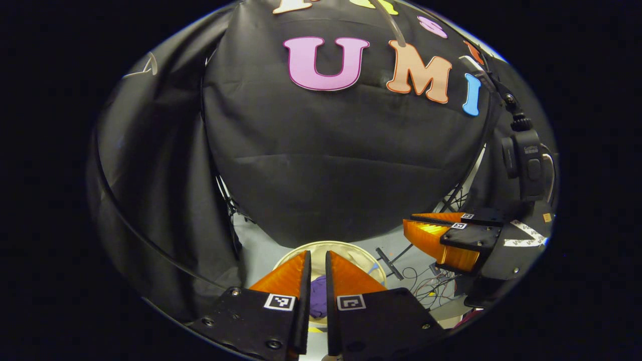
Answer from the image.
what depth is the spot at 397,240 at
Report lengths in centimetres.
roughly 97.4 centimeters
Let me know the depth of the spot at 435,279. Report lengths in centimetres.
roughly 71.6 centimeters
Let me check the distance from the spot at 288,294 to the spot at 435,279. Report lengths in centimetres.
roughly 127.6 centimeters
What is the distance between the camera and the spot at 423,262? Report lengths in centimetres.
roughly 85.6 centimeters
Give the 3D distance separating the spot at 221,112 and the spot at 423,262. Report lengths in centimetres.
roughly 146.1 centimeters
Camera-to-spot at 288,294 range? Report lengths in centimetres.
roughly 7.1 centimeters
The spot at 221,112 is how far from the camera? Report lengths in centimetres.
roughly 37.0 centimeters
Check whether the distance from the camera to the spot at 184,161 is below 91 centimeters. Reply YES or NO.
YES
